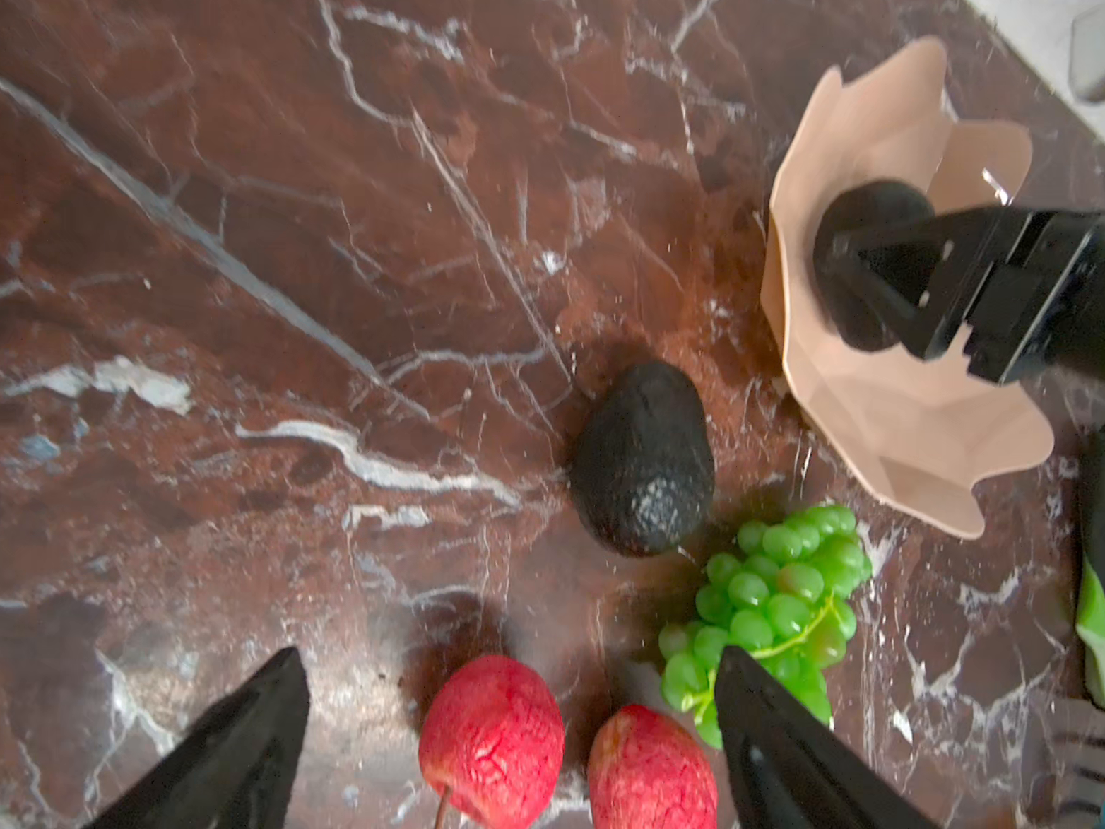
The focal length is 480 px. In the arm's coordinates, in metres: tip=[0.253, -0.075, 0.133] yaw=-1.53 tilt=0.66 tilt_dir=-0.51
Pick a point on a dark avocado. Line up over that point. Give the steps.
Dark avocado: pixel (641, 471)
Spot straight below the gripper: (396, 550)
Gap right in the picture ≈ 0.089 m
Gap up in the picture ≈ 0.033 m
Picture right, in the arm's axes = (cos(yaw), sin(yaw)) = (cos(-1.53), sin(-1.53)) = (0.041, -0.999)
Picture up, in the arm's axes = (-sin(yaw), cos(yaw)) = (0.999, 0.041)
Move = gap right × picture right + gap up × picture up = 0.089 × (0.041, -0.999) + 0.033 × (0.999, 0.041) = (0.037, -0.088) m
Target = tip + move = (0.253, -0.075) + (0.037, -0.088) = (0.290, -0.163) m
Distance to move = √(0.037² + (-0.088)²) = 0.095 m
Already lined up (within 0.02 m)? 0.095 ≥ 0.02, so no
